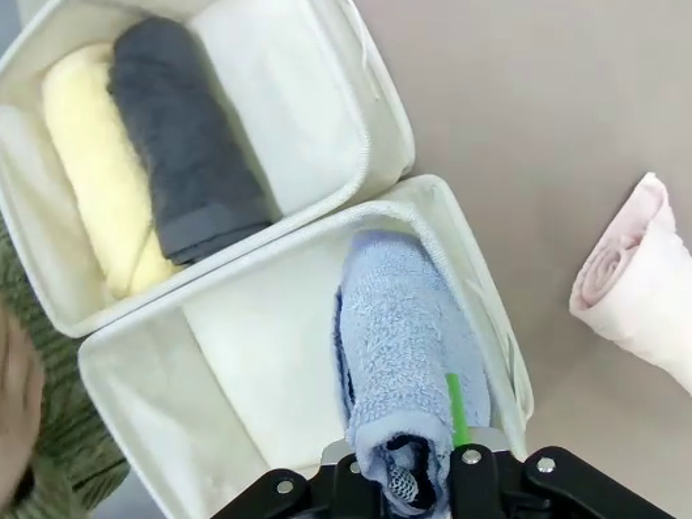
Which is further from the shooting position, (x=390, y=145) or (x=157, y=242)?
(x=157, y=242)

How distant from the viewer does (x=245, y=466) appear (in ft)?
1.371

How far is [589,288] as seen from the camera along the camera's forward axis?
0.304 metres

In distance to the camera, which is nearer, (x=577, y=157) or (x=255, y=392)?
(x=577, y=157)

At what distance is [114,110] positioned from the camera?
34.1 cm

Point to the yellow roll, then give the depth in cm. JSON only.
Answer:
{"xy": [96, 171], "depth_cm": 33.7}

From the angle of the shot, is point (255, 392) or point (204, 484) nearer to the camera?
point (204, 484)

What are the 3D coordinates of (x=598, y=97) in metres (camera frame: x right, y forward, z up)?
(0.182, 0.298, 0.120)

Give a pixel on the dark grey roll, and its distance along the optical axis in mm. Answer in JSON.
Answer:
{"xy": [187, 139], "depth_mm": 311}

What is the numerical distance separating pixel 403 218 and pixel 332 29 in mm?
104

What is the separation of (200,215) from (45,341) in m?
0.228

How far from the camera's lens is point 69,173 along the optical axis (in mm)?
346

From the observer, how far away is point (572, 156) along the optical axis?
1.030ft

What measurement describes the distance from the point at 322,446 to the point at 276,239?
261mm

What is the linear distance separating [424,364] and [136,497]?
2.287 m

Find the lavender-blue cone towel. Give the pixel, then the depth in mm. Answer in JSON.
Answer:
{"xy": [406, 345], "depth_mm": 138}

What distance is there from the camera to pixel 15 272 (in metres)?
0.368

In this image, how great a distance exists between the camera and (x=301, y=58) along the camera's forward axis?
0.346 metres

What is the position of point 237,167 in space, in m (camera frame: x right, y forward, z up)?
(-0.078, 0.330, 0.066)

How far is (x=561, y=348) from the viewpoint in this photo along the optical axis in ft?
1.140
